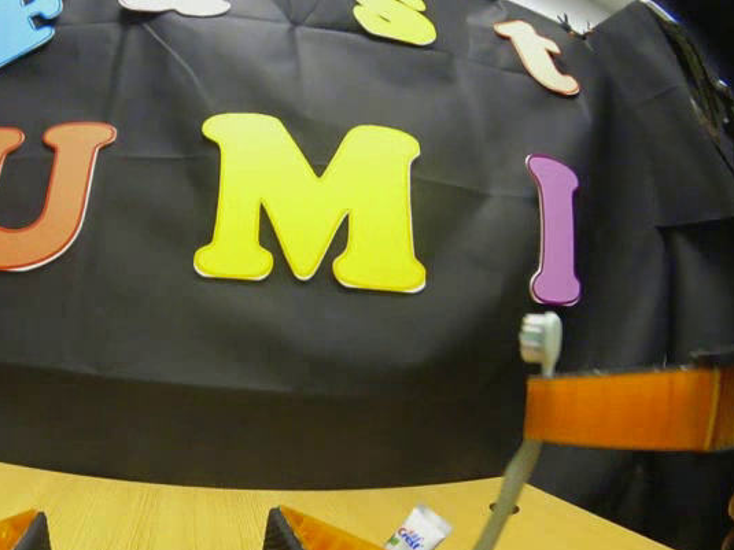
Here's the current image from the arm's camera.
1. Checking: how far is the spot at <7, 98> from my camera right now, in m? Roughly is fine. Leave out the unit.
0.54
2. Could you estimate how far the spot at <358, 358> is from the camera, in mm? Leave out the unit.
658
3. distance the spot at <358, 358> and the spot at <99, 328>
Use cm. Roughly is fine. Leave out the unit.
39
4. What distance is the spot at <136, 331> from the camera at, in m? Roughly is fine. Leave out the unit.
0.55
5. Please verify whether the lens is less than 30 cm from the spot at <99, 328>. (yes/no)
no
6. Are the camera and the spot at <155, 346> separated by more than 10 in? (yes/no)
yes
